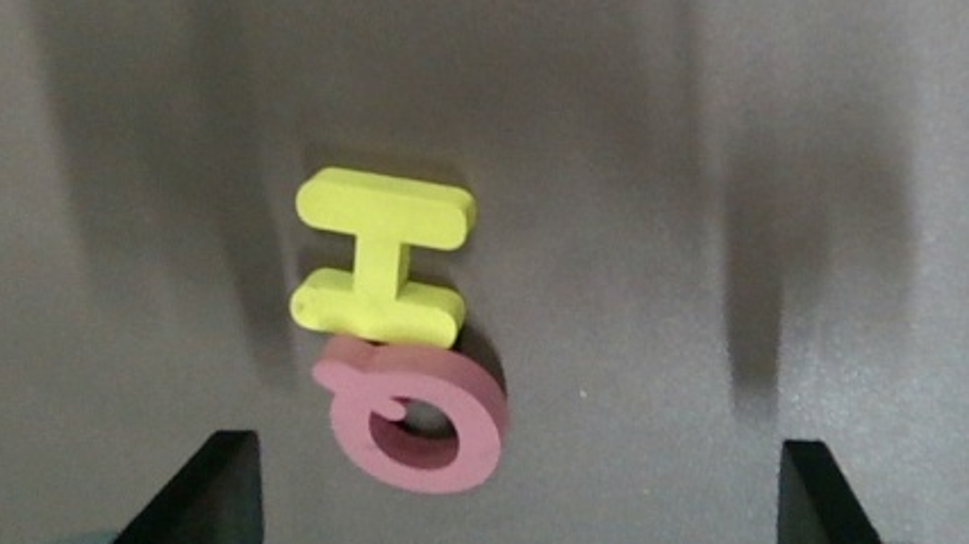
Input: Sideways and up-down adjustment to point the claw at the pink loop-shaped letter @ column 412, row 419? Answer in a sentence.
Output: Getting the TCP in line with the pink loop-shaped letter @ column 412, row 419 takes 2.1 cm to the left and 1.0 cm up.
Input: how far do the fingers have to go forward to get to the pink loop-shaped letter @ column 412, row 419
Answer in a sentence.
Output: For the fingertips to be even with the pink loop-shaped letter @ column 412, row 419, the arm must advance 0.6 cm.
